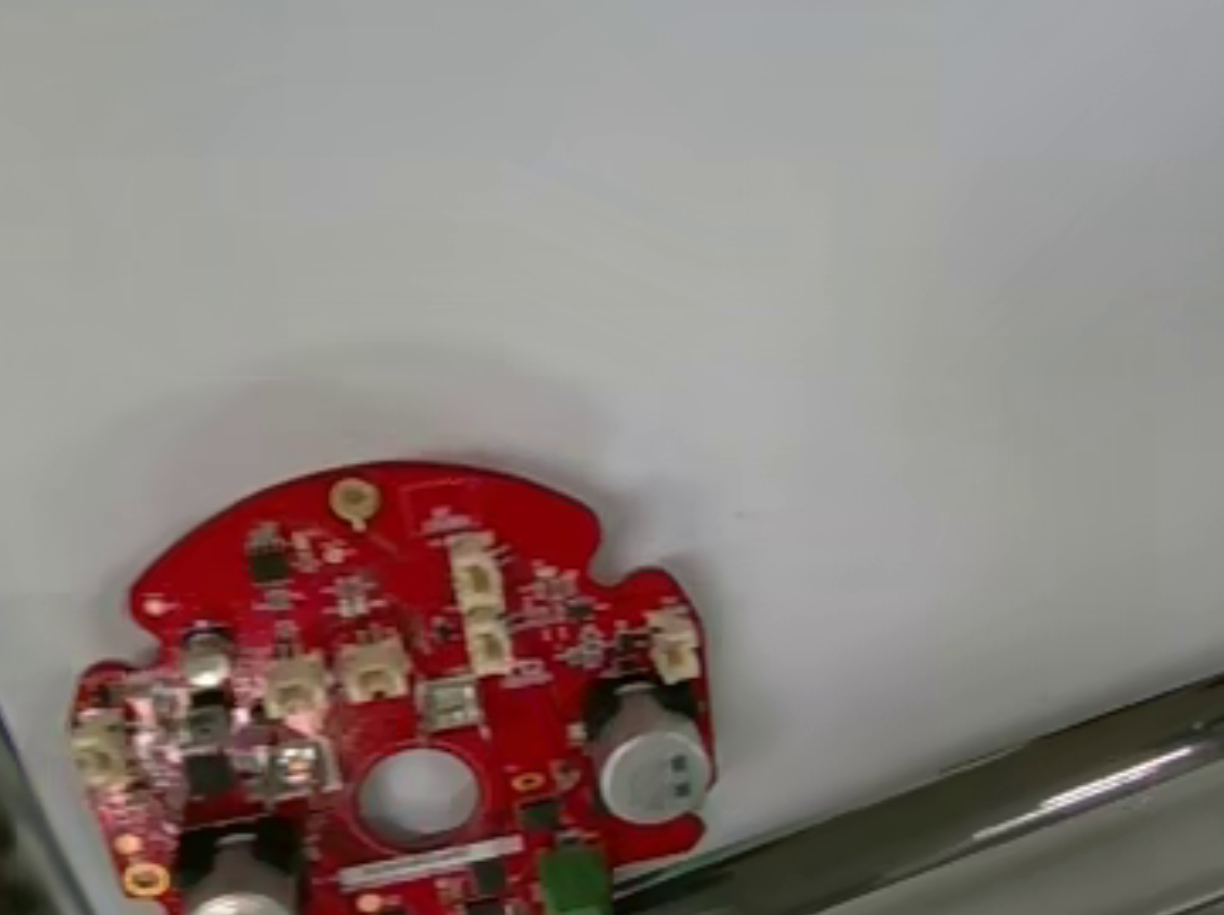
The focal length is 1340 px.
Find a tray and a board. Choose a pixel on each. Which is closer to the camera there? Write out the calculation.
Tray: at (971, 818), depth ~ 22.3 cm
Board: at (401, 747), depth ~ 19.6 cm
Compare the depths: 19.6 < 22.3
Answer: board
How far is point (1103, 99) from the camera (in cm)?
19.6
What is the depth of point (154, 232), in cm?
18.0
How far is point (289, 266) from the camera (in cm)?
18.4
